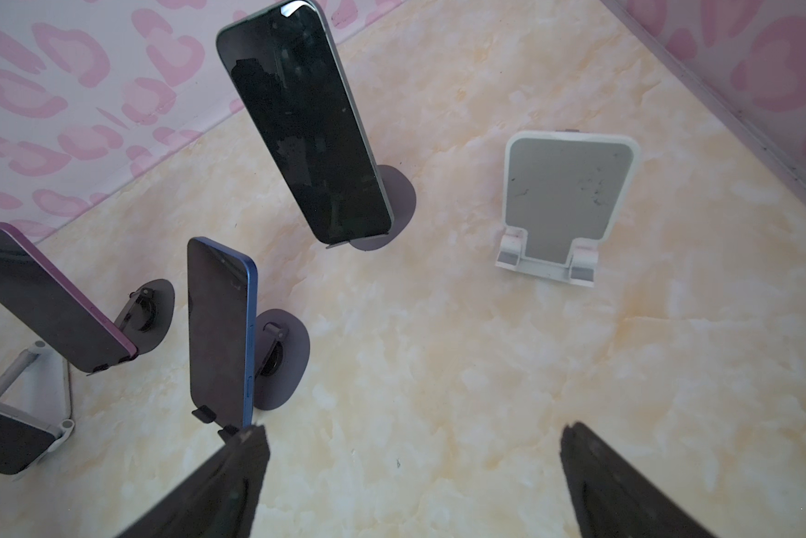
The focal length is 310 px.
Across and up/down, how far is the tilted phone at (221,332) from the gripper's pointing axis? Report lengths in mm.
143 mm left, 62 mm down
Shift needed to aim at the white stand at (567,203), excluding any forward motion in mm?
97 mm right, 35 mm up
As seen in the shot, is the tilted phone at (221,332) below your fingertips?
no
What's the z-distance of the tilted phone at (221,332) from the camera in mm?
about 237 mm
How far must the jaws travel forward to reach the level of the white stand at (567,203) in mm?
about 120 mm
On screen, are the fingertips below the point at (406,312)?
yes
